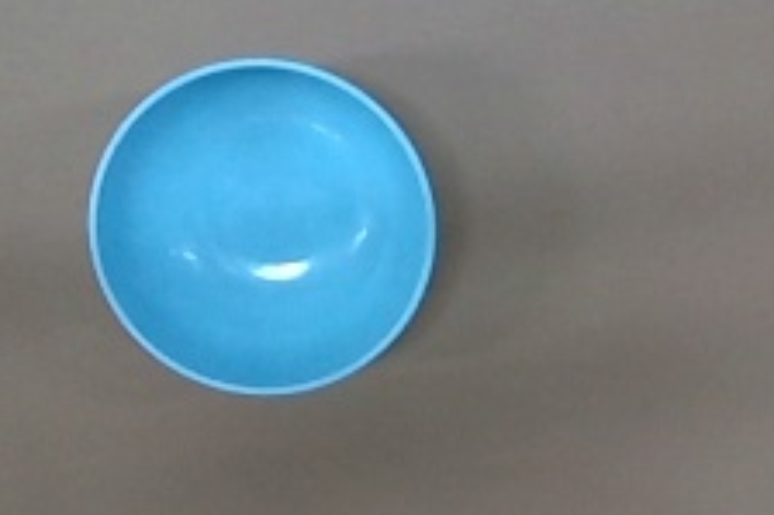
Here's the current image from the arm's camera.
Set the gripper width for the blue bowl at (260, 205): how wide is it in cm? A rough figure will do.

Approximately 13 centimetres

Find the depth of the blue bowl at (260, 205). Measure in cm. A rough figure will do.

Approximately 56 centimetres

